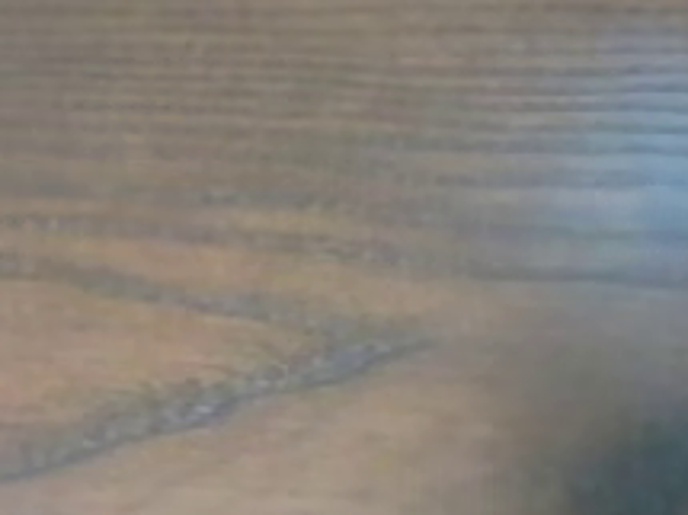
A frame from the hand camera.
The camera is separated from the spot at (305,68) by 0.231 meters.
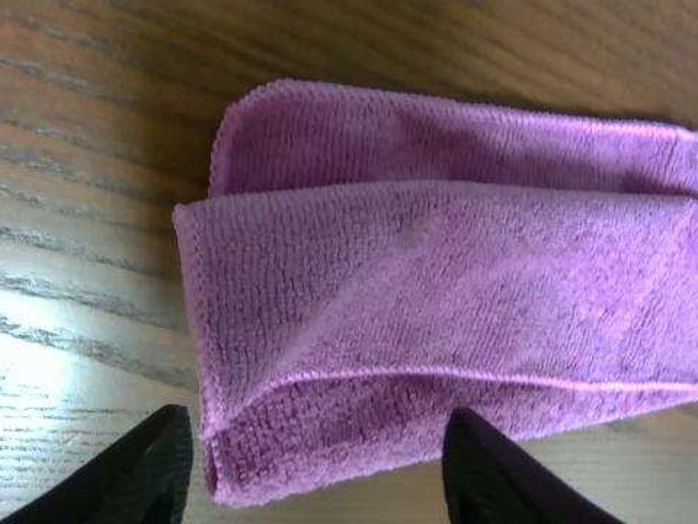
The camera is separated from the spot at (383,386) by 0.150 meters.
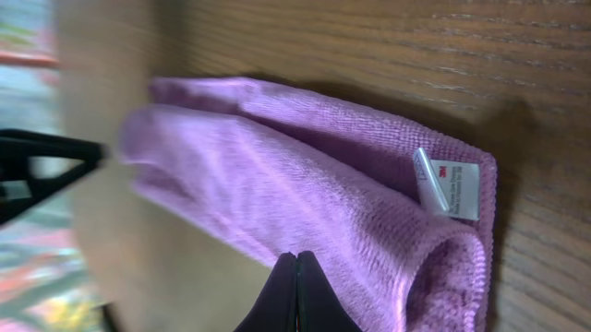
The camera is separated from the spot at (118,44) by 0.360 meters.
